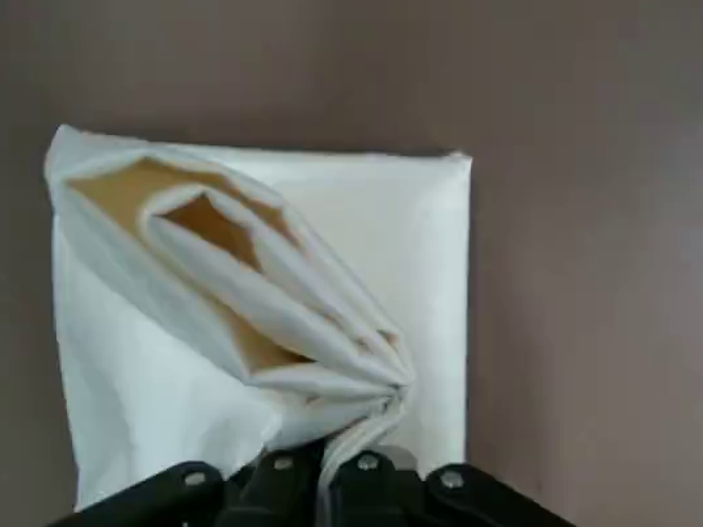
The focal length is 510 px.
Could you check if the layers at 274,290 is closer to the camera than 10 cm?
No
Could you check if pixel 196,420 is closer to the camera than 27 cm?
Yes
Could you check if pixel 210,372 is closer to the camera than 30 cm?
Yes
Could you check if pixel 264,198 is closer to the camera than 13 cm?
No
Could you check if pixel 552,490 is closer to the camera than 10 cm?
No
Could you check if pixel 603,277 is closer to the camera than 26 cm?
Yes
For this image, determine the depth of pixel 543,431. Answer in a sentence.
That's 22.5 cm.
